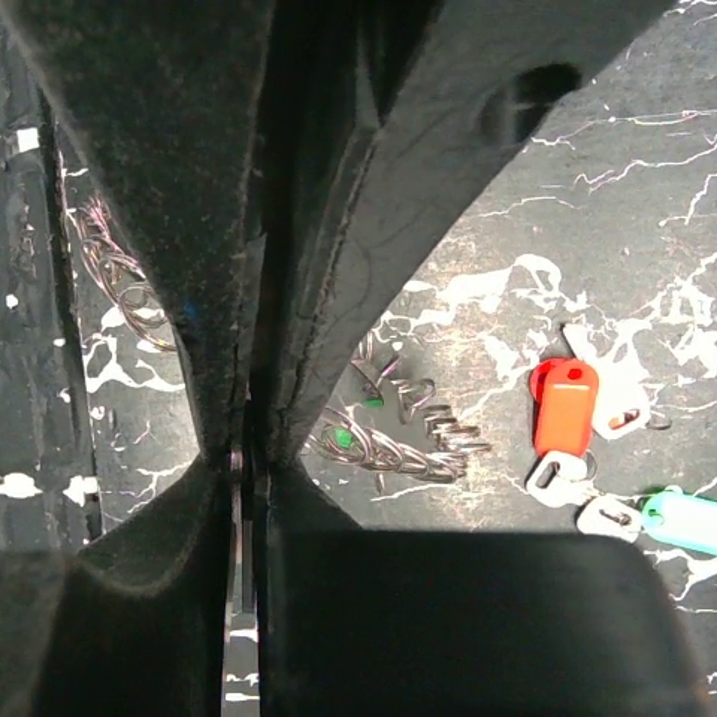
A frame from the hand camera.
**What is the separation between the fingertips and the red-headed key at (569, 384), in metres? A rough figure will do.**
I estimate 0.18 m.

